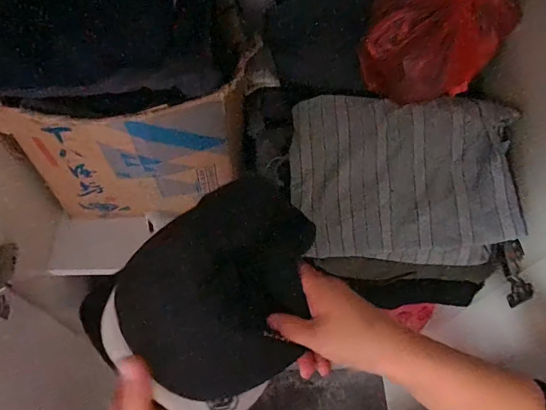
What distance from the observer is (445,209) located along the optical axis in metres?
0.60

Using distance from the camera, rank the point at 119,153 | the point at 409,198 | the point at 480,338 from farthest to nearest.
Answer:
1. the point at 480,338
2. the point at 409,198
3. the point at 119,153

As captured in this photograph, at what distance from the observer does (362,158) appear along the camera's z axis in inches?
24.19

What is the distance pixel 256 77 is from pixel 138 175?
10.77 inches

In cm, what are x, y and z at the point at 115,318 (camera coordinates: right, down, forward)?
(-13.0, 9.4, 33.3)

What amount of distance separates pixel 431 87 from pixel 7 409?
2.424 feet

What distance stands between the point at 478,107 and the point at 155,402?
1.926ft

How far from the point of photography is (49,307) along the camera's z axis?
0.71 m

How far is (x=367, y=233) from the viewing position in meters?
0.61

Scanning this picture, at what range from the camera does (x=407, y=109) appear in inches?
24.30

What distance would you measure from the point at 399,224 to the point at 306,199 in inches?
5.76

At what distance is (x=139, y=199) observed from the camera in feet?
2.25

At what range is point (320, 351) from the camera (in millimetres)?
334

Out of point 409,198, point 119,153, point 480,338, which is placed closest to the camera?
point 119,153

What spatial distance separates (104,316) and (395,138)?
472 millimetres

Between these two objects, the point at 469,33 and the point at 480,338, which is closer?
the point at 469,33

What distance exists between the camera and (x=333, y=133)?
24.35 inches

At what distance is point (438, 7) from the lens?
55.8 centimetres

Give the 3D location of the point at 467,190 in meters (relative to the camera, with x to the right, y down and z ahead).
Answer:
(0.289, -0.022, 0.602)

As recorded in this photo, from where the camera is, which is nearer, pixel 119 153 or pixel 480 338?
pixel 119 153

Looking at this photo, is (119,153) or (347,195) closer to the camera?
(119,153)

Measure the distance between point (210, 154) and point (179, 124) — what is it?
9.0cm

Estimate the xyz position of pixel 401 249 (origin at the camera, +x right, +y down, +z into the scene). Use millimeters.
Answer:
(195, 68, 614)
